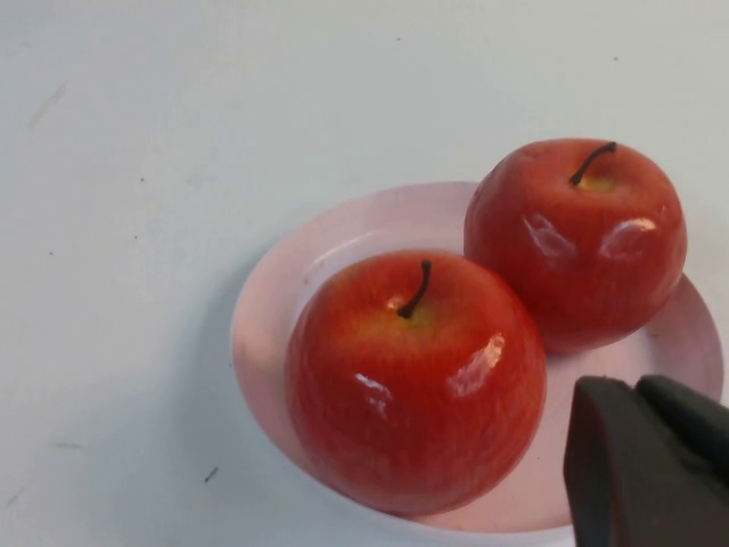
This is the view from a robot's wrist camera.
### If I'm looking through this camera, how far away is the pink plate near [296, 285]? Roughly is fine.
Estimated at 30 centimetres.

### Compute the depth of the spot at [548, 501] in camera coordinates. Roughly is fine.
23 centimetres or so.

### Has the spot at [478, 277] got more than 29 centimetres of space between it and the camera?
Nope

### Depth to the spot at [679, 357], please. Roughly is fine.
Roughly 26 centimetres.

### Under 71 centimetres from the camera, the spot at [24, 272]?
Yep

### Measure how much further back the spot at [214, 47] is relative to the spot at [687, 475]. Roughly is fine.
It's 42 centimetres deeper.

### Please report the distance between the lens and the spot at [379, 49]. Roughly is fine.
It's roughly 49 centimetres from the lens.

